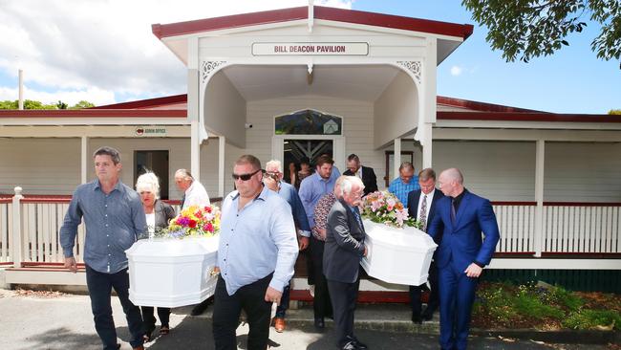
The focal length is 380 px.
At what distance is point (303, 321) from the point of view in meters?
4.89

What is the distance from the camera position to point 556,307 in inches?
235

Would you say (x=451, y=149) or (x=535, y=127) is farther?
(x=451, y=149)

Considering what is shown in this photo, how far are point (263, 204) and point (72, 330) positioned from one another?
3.63m

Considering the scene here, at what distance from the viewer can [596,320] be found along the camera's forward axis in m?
5.16

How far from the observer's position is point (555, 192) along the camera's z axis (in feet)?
33.6

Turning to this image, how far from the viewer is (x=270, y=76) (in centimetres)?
797

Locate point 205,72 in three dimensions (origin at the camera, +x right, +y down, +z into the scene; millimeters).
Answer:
(-1634, -1604, 5926)

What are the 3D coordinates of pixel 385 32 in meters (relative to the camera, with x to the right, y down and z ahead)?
(1.15, -2.19, 5.83)

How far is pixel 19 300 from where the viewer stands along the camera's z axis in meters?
5.68

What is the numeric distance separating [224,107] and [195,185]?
3.31 metres

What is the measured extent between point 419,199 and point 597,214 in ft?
16.7

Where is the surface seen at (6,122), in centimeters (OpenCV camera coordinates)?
(-623, -107, 776)

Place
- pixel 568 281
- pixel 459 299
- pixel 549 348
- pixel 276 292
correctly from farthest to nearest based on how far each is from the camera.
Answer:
1. pixel 568 281
2. pixel 549 348
3. pixel 459 299
4. pixel 276 292

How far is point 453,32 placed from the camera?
577 cm

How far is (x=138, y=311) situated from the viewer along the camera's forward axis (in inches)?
142

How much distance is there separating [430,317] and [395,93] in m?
4.49

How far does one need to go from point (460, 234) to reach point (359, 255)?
1.05 metres

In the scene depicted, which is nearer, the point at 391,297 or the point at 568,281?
the point at 391,297

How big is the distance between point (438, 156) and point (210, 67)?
22.1 feet

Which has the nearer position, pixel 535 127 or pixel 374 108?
pixel 535 127

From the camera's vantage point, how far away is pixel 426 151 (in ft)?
19.2

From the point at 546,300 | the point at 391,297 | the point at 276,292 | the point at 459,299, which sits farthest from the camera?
the point at 546,300
